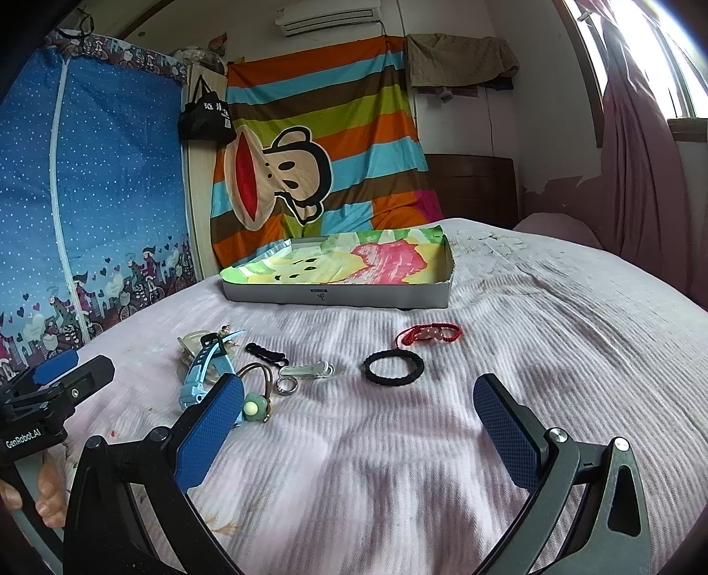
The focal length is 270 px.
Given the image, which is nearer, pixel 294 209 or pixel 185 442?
pixel 185 442

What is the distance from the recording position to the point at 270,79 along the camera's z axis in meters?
1.319

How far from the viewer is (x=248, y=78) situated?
1296 mm

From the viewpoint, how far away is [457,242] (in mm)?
503

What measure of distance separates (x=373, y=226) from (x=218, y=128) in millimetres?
1004

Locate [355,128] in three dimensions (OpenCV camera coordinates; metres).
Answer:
(-0.004, -1.054, 1.450)

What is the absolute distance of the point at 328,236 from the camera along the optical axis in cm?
57.3

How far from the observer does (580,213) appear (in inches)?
34.63

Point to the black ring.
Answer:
(394, 366)

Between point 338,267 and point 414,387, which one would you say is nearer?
point 414,387

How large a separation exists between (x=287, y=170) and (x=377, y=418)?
159.1 centimetres

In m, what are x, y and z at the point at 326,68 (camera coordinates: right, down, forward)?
(-0.196, -1.539, 1.329)

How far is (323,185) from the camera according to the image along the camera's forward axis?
149.4 cm

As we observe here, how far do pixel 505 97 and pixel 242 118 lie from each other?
1778mm

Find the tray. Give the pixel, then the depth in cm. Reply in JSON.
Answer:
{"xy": [336, 296], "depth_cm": 34.1}

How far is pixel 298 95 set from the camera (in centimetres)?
138.3

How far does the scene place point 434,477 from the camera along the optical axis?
12.8cm

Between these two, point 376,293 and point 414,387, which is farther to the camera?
point 376,293

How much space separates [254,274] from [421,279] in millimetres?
293
